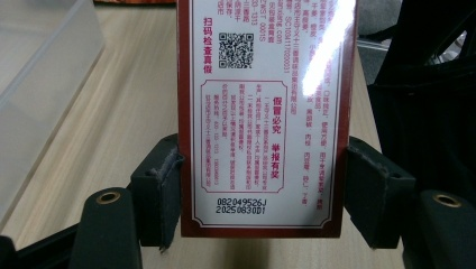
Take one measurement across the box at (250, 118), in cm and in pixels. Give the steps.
Real size ≈ 5.7 cm
Edges: (180, 118), (348, 118)
Size in pixels = 348 − 180 = 168 px
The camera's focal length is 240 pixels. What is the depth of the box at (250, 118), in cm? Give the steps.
Depth = focal length × real size ÷ size in pixels = 240 × 5.7 ÷ 168 = 8.1 cm
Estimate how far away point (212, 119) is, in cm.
8.2
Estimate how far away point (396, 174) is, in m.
0.069
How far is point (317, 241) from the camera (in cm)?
14.4
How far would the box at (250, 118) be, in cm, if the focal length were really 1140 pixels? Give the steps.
Depth = focal length × real size ÷ size in pixels = 1140 × 5.7 ÷ 168 = 38.7 cm
